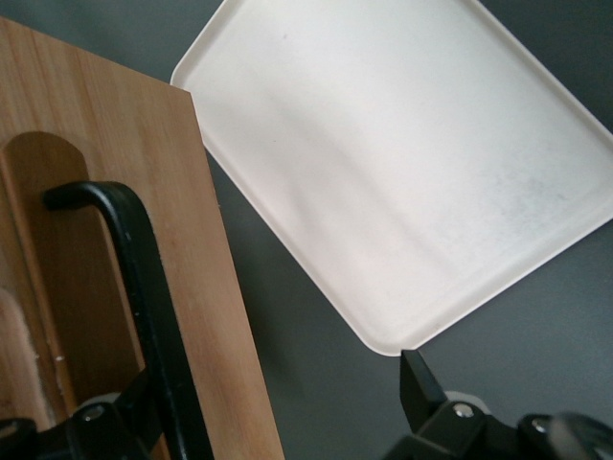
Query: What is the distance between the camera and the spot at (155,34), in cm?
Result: About 41.1 centimetres from the camera.
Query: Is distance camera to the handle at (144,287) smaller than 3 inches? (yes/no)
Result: No.
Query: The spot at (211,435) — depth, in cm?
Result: The camera is 16.9 centimetres from the spot at (211,435).
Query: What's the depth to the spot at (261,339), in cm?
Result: 41.9 centimetres.
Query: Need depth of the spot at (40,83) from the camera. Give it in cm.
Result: I'd say 14.5 centimetres.
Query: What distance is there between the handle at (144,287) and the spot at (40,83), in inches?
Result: It comes to 3.9 inches.
